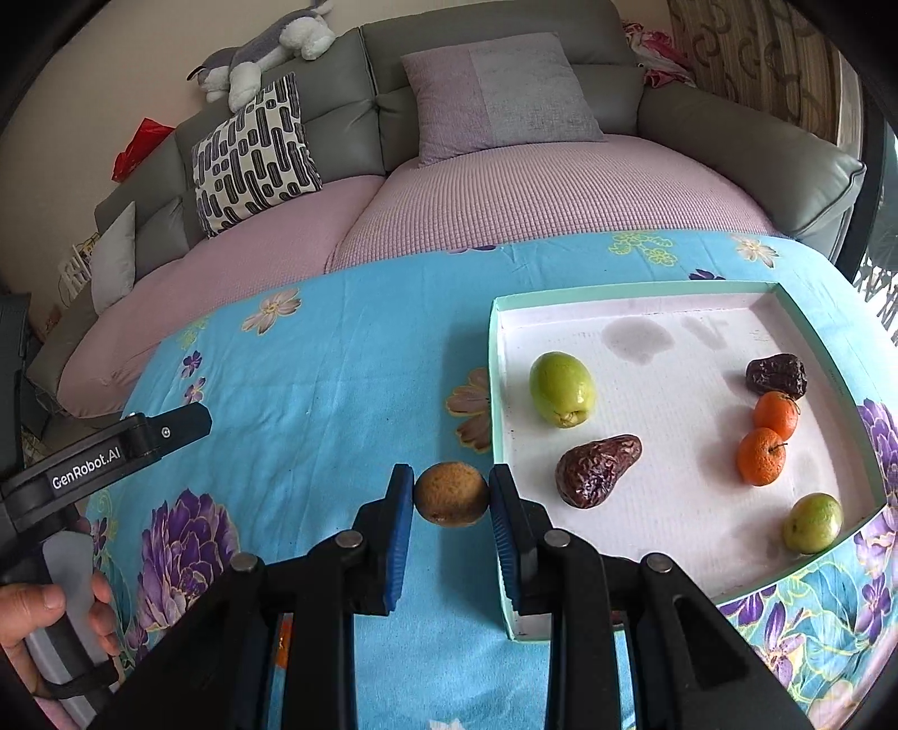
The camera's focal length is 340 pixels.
Camera-relative depth: does the smaller tan fruit at (450,490) move closer or farther to get to the tray at (665,351)?
=> farther
If you start at the tray at (665,351) and move toward the smaller tan fruit at (450,490) in the picture, do you go down or up?
=> down
to bring the smaller tan fruit at (450,490) to the green fruit at (562,388), closer to camera or farther from camera?
=> farther
Estimate the width of the green fruit at (562,388): is it below 90 mm? Return a boolean.
=> True
So in this shot, is the tray at (665,351) right or left of the smaller tan fruit at (450,490)?
=> right
